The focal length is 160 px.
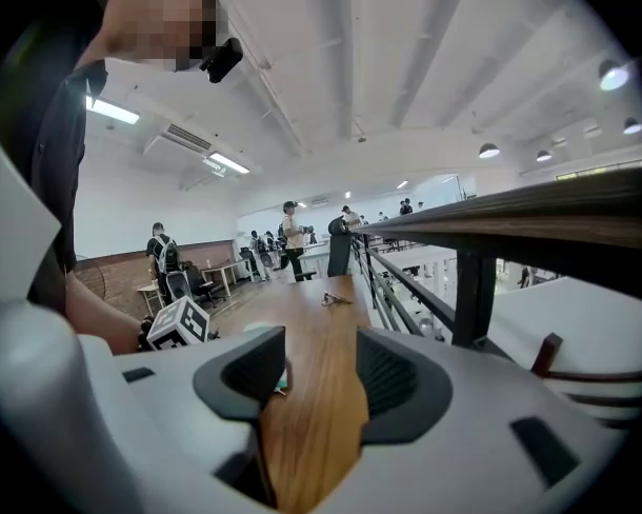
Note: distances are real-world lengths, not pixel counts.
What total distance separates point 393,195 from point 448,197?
1.854 m

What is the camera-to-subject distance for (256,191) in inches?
167.37

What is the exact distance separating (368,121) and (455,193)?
3.193 metres

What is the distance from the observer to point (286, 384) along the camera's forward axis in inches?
10.55

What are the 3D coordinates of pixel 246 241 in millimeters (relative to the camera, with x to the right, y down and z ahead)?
(-2407, -479, 4828)

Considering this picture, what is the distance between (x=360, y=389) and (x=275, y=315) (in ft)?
1.455

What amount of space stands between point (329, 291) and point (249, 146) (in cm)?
385.0

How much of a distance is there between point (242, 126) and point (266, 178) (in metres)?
1.845

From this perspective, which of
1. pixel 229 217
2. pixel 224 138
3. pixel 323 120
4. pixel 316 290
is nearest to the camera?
pixel 316 290

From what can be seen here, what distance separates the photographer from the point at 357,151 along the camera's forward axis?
360.8 centimetres

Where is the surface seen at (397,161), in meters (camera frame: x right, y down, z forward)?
(2.021, -2.486, 3.511)

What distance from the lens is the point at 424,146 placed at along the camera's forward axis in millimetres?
3231

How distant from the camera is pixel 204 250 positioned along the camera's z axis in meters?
3.455

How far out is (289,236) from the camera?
2441 millimetres

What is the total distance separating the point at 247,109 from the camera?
1.912 metres

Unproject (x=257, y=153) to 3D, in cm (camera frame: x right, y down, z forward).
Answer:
(-158.0, -254.7, 328.8)

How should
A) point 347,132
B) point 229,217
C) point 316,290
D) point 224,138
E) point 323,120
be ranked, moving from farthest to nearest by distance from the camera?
point 229,217, point 347,132, point 323,120, point 224,138, point 316,290

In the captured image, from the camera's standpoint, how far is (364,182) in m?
3.783

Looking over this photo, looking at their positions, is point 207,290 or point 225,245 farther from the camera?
point 225,245

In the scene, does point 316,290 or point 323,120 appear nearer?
point 316,290

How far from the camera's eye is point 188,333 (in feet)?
0.545

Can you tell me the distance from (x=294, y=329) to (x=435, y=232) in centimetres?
46.5

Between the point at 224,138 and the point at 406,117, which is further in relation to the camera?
the point at 406,117
